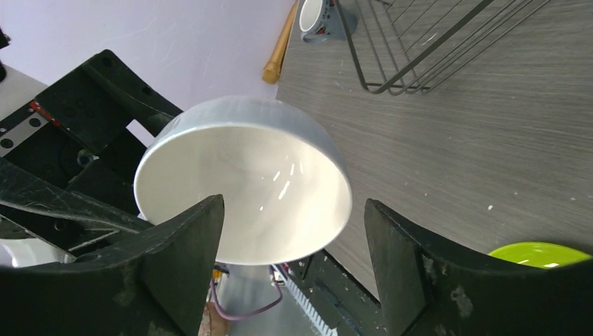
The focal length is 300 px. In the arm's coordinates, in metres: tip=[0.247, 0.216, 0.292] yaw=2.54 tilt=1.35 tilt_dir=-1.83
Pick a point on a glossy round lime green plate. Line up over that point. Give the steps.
Glossy round lime green plate: at (532, 253)
Spot straight below the gripper: (342, 208)
Gap right in the image ≈ 0.001 m
Gap up in the image ≈ -0.023 m
Image right, in the arm's axes = (cos(yaw), sin(yaw)) = (cos(2.54), sin(2.54)) = (-0.824, 0.566)
Image up, in the arm's axes = (-sin(yaw), cos(yaw)) = (-0.566, -0.824)
Move = gap right * image right + gap up * image up = 0.001 * (-0.824, 0.566) + (-0.023) * (-0.566, -0.824) = (0.012, 0.020) m
Target = tip + move = (0.247, 0.216) + (0.012, 0.020) = (0.259, 0.236) m
Length of the move = sqrt(0.012^2 + 0.020^2) = 0.023 m
Lined up before moving (within 0.02 m)? 0.023 >= 0.02, so no
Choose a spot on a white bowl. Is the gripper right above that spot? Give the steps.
White bowl: at (241, 148)
Spot straight below the gripper: (342, 208)
Gap right in the image ≈ -0.039 m
Gap up in the image ≈ 0.037 m
Image right, in the arm's axes = (cos(yaw), sin(yaw)) = (cos(2.54), sin(2.54)) = (-0.824, 0.566)
Image up, in the arm's axes = (-sin(yaw), cos(yaw)) = (-0.566, -0.824)
Move = gap right * image right + gap up * image up = -0.039 * (-0.824, 0.566) + 0.037 * (-0.566, -0.824) = (0.011, -0.053) m
Target = tip + move = (0.247, 0.216) + (0.011, -0.053) = (0.258, 0.163) m
Length of the move = sqrt(0.011^2 + (-0.053)^2) = 0.054 m
Lined up (within 0.02 m)? 0.054 >= 0.02, so no
